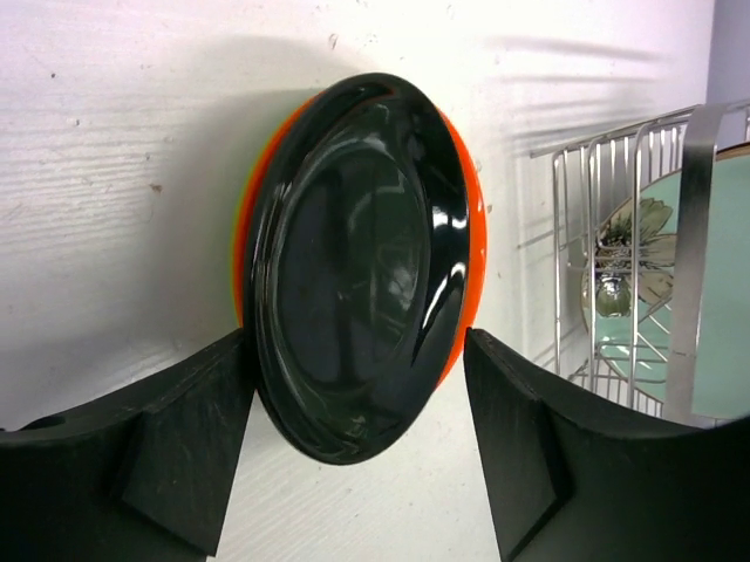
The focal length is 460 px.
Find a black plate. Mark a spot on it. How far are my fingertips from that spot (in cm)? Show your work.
Where the fingertips would meet: pixel (360, 337), depth ≈ 14.9 cm
Black plate: pixel (358, 251), depth ≈ 18.1 cm
Forward = object depth - fingertip depth = 18.1 - 14.9 = 3.2 cm
Right of the fingertips ≈ -0.2 cm
Down from the fingertips ≈ -3.1 cm
Distance = sqrt(forward^2 + right^2 + down^2) = sqrt(3.2^2 + (-0.2)^2 + (-3.1)^2) = 4.5 cm
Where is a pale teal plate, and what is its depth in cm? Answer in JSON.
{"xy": [722, 374], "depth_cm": 34.1}
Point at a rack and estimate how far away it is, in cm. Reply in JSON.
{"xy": [600, 170], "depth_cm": 39.2}
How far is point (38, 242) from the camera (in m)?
0.130
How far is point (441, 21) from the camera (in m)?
0.232
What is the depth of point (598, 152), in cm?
37.4
